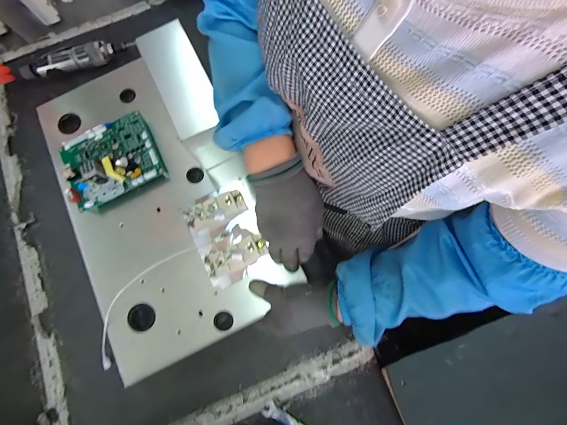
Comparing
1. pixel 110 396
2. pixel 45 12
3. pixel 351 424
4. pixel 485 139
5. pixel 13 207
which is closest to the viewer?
pixel 485 139

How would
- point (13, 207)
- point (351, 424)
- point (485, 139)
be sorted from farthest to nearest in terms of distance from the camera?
point (13, 207) → point (351, 424) → point (485, 139)

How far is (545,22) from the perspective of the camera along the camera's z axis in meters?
0.121

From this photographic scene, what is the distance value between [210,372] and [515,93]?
0.513m

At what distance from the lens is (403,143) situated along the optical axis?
190 mm

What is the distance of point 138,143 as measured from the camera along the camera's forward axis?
47.5 centimetres

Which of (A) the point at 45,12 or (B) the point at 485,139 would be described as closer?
(B) the point at 485,139

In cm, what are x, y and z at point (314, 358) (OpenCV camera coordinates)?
(5.0, 23.9, 46.1)

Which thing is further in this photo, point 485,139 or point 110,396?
point 110,396

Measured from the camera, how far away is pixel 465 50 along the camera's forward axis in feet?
0.480

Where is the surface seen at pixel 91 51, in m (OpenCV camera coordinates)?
(-0.400, -0.337, 0.587)

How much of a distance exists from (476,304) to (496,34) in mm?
279

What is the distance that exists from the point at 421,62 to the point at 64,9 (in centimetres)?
85.7

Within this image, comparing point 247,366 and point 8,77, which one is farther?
point 8,77

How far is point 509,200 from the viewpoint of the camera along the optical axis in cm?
18.8

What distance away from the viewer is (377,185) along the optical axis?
0.227 m

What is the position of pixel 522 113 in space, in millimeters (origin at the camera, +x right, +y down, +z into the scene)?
(121, -50, 142)

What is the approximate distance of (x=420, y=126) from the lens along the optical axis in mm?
177

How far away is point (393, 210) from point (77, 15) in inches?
33.64

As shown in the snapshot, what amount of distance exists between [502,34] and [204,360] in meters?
0.520

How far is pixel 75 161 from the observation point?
48.2cm

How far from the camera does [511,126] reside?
0.484 feet

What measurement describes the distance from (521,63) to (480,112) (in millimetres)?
26
